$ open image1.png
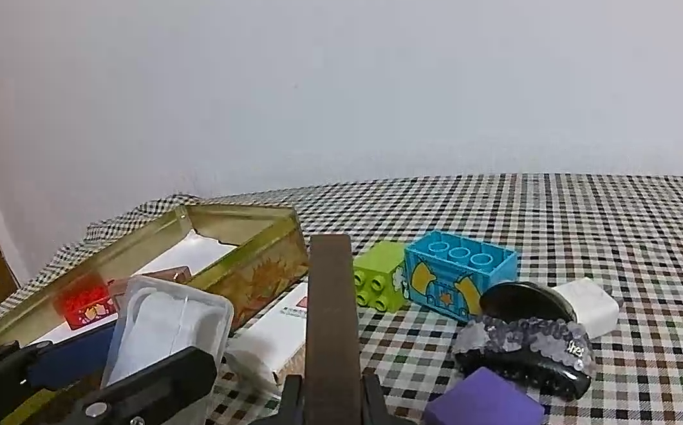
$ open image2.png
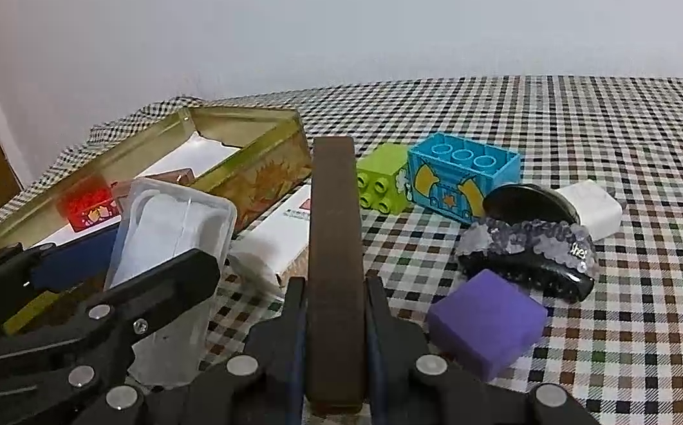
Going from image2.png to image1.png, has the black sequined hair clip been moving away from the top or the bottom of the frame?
The top
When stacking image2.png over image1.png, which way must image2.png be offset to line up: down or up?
Down
